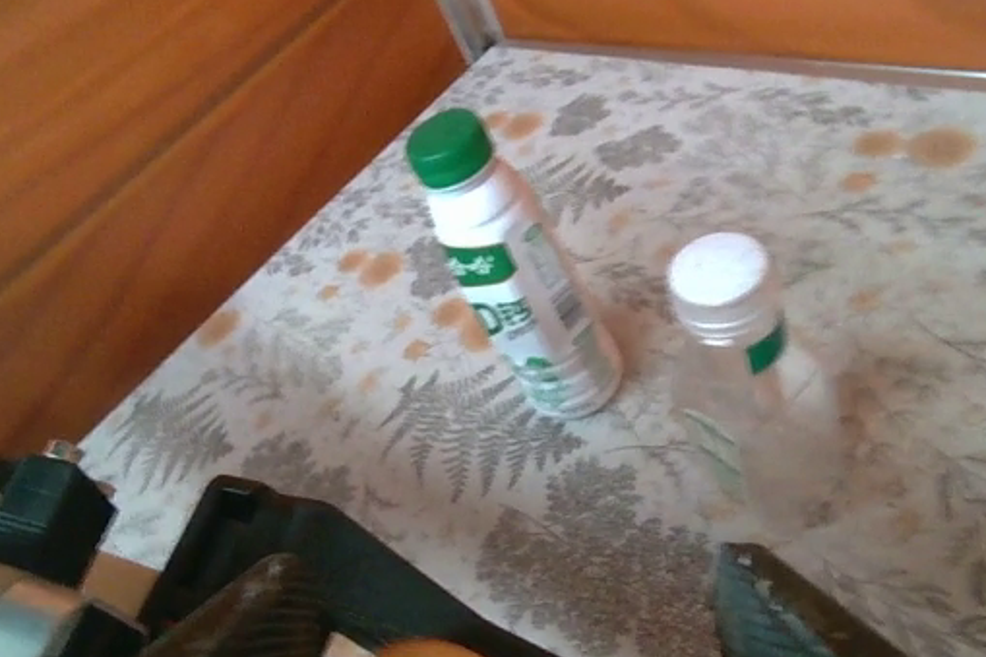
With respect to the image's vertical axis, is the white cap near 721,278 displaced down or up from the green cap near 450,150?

Down

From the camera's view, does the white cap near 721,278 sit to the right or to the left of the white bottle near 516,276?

Right

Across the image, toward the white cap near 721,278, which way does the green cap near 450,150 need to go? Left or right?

Right

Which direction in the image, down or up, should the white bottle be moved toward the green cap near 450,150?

Up

